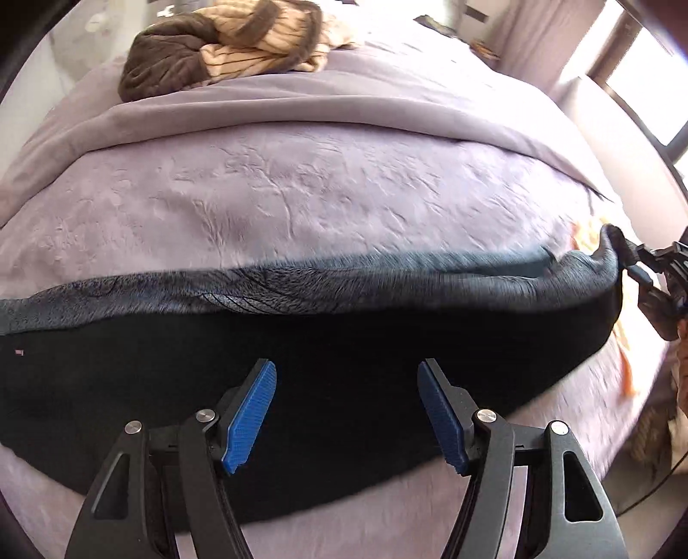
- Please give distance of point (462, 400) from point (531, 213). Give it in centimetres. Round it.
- 37 centimeters
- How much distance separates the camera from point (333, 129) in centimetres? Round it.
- 29 centimeters
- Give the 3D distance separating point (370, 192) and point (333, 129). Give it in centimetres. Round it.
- 12 centimeters
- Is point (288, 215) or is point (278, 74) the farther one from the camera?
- point (278, 74)
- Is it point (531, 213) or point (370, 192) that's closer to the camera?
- point (370, 192)
